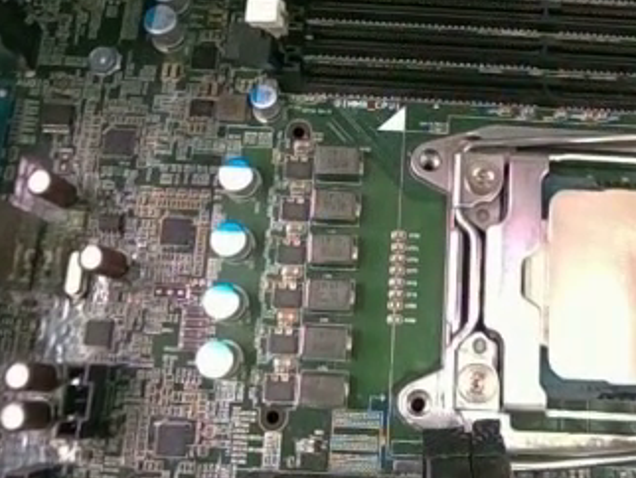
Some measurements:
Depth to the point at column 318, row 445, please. ~17.8 cm
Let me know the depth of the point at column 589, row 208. ~17.4 cm
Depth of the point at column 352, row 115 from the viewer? ~19.1 cm
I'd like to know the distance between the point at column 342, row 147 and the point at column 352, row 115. ~1.3 cm
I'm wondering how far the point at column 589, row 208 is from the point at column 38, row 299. ~12.8 cm
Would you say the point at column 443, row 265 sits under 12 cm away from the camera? no
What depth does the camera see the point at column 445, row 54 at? ~18.9 cm
